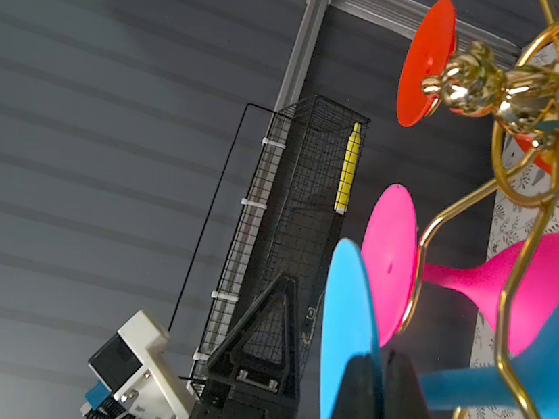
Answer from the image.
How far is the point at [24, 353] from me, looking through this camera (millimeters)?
~694 millimeters
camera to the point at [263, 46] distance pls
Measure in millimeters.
~739 millimeters
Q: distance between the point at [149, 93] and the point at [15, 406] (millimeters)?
~400 millimeters
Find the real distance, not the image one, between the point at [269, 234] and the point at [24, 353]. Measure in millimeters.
~321 millimeters
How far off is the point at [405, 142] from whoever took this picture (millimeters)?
~756 millimeters
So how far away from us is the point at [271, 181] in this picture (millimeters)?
~710 millimeters
